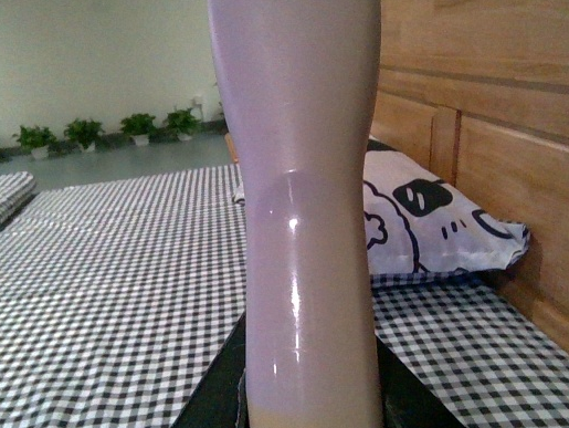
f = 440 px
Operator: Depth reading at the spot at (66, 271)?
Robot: ~885mm
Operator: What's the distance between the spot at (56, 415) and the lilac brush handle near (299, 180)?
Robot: ~579mm
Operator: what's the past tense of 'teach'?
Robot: taught
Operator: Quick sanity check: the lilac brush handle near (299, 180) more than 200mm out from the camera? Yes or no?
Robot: no
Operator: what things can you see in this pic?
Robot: lilac object, checkered bedding, pillow, wooden headboard, potted plants
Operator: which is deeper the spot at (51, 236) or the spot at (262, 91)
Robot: the spot at (51, 236)
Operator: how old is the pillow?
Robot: i can't tell how old the pillow is from a photo.
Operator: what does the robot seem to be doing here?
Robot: it seems to be holding a smooth lilac object up over a bed.
